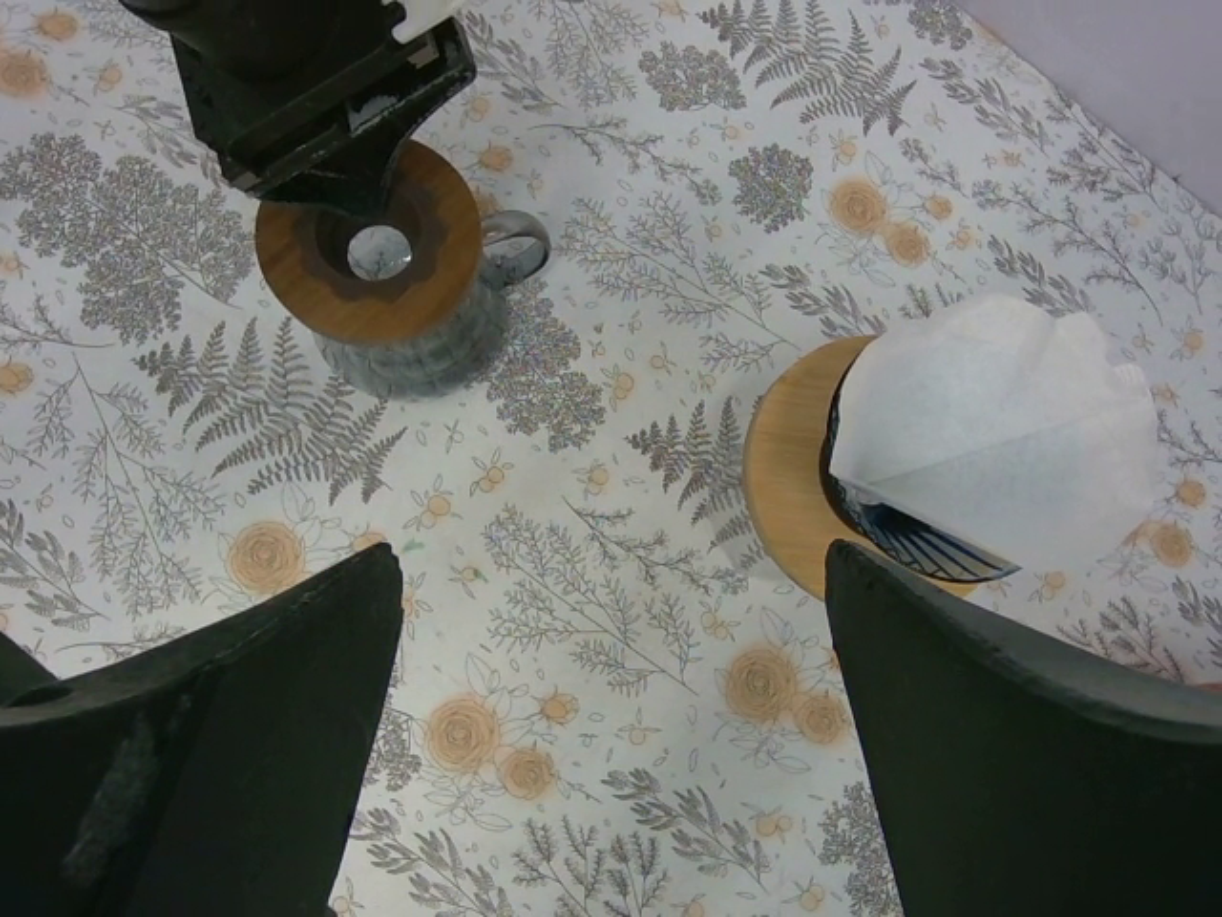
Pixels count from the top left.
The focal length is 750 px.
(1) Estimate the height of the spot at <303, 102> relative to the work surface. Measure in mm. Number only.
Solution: 203
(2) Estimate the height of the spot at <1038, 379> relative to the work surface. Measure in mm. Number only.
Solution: 210
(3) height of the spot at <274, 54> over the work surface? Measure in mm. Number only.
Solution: 218
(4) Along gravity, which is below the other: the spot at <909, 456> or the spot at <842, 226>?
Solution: spot at <842, 226>
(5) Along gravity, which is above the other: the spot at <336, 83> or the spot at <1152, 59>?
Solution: spot at <336, 83>
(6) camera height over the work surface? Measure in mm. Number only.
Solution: 438
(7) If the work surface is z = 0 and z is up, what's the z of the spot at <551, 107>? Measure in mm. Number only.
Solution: 0
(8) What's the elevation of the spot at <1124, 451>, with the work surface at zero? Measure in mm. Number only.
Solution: 214
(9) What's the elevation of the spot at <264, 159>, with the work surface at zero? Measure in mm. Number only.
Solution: 180
